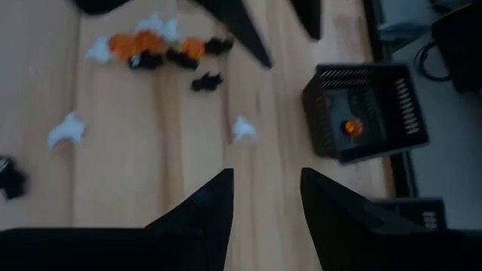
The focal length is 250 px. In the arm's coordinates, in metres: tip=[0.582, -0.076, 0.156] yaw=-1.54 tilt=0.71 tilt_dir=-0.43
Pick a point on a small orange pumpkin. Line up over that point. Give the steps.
Small orange pumpkin: at (193, 45)
Where the gripper would land: (200, 190)
Error right in the picture ≈ -0.020 m
Error up in the picture ≈ 0.152 m
Picture right, in the arm's axes = (cos(yaw), sin(yaw)) = (cos(-1.54), sin(-1.54)) = (0.031, -1.000)
Picture up, in the arm's axes = (-sin(yaw), cos(yaw)) = (1.000, 0.031)
Move = error right × picture right + error up × picture up = -0.020 × (0.031, -1.000) + 0.152 × (1.000, 0.031) = (0.151, 0.025) m
Target = tip + move = (0.582, -0.076) + (0.151, 0.025) = (0.733, -0.051) m
Distance to move = √(0.151² + 0.025²) = 0.153 m
Lined up before the move (within 0.02 m)? 0.153 ≥ 0.02, so no
